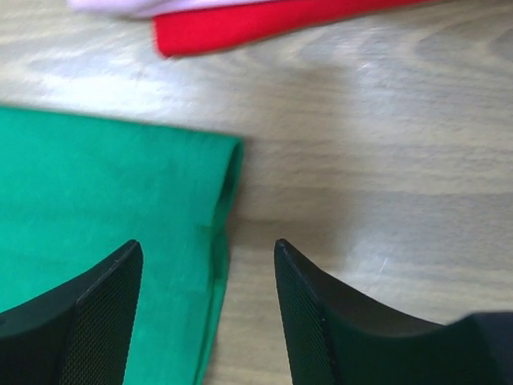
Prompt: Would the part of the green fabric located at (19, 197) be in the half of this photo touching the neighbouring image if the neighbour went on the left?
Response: yes

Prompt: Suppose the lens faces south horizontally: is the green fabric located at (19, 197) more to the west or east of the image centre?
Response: east

